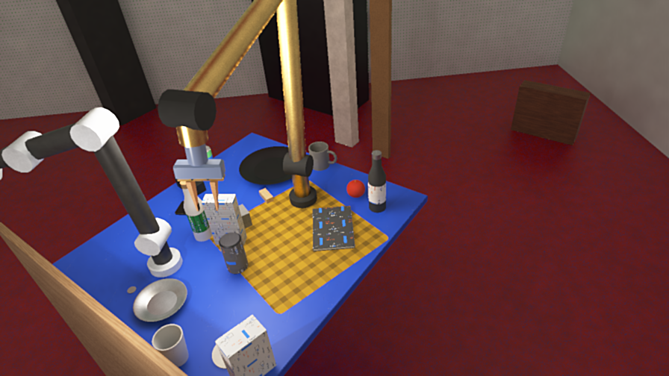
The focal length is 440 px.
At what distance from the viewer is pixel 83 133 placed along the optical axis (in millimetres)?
1063

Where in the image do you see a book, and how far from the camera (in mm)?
(332, 228), 1477 mm

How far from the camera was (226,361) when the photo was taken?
1020mm

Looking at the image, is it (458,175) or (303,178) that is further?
(458,175)

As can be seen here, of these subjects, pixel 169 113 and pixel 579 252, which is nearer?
pixel 169 113

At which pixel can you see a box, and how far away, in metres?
[224,216], 1.387 metres

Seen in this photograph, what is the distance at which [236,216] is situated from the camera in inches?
54.45

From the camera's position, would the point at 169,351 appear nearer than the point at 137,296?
Yes

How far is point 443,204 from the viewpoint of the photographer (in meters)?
2.651

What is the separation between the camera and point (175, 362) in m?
1.117

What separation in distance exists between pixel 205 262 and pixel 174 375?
556 millimetres

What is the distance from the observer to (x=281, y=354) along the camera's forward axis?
1140 millimetres

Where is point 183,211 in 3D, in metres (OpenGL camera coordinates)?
(-0.549, -0.085, -1.607)

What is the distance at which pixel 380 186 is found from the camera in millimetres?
1467

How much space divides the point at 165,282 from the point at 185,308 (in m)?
0.120

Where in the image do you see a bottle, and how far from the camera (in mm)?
(195, 217), 1423 mm

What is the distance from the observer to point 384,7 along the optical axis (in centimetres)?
244.6

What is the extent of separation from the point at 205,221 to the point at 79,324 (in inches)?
19.03

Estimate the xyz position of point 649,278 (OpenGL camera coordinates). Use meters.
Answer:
(1.513, -0.435, -2.124)

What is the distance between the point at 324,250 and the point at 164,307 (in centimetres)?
50.0

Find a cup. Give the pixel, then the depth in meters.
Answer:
(169, 339), 1.143 meters
